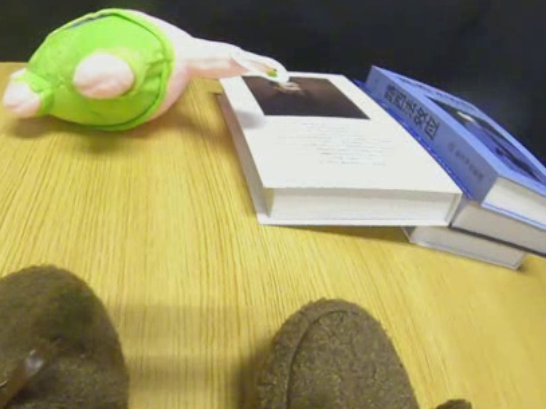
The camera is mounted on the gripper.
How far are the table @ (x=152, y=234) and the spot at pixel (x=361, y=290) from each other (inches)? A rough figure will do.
6 inches
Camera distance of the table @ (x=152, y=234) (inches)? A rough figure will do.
11 inches
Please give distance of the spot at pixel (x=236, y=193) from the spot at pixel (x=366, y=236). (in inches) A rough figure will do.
5 inches
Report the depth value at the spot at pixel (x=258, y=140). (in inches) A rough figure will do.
14 inches
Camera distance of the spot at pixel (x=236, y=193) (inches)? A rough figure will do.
14 inches
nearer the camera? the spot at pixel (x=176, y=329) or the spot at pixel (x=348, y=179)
the spot at pixel (x=176, y=329)
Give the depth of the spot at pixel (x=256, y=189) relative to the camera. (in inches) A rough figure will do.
13 inches
